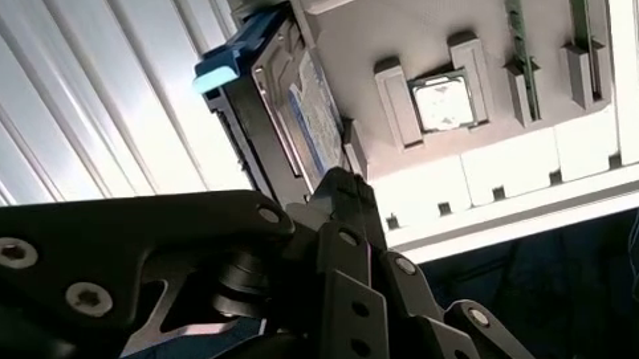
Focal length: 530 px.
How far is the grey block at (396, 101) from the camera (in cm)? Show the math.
Physical size: about 5.7 cm
Edge pixels: (384, 62), (411, 147)
Apparent size = sqrt((411 - 384)^2 + (147 - 62)^2) = 89 px
Depth = focal length * physical size / apparent size = 530 * 5.7 / 89 = 33.9 cm
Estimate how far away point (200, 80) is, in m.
0.183
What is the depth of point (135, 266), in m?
0.084
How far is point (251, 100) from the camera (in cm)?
19.6
